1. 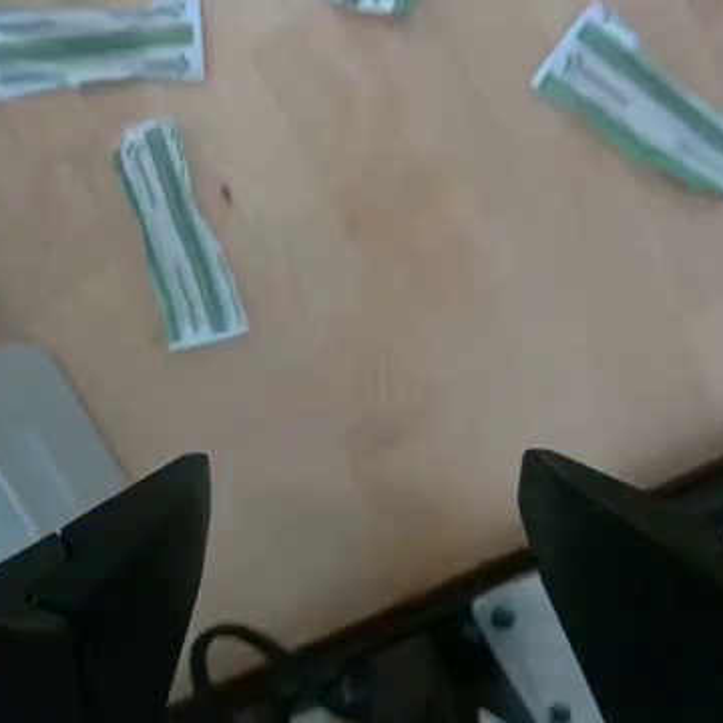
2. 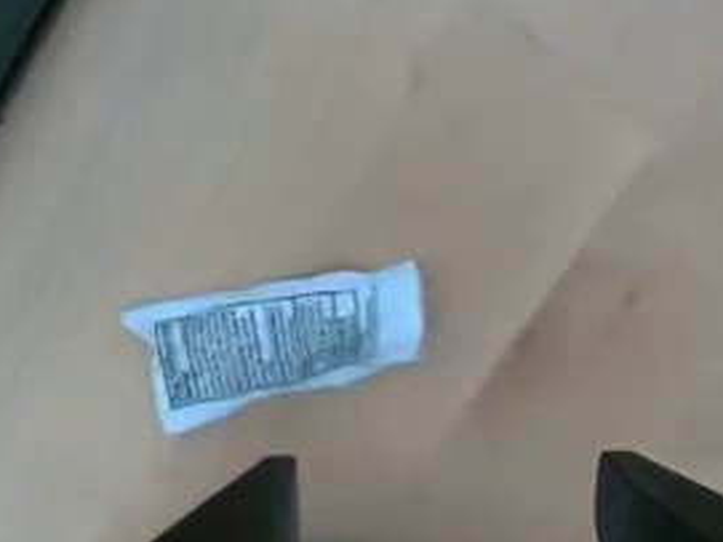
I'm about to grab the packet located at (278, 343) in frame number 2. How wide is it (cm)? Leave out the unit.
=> 2.3
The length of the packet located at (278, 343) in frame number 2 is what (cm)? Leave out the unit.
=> 5.8
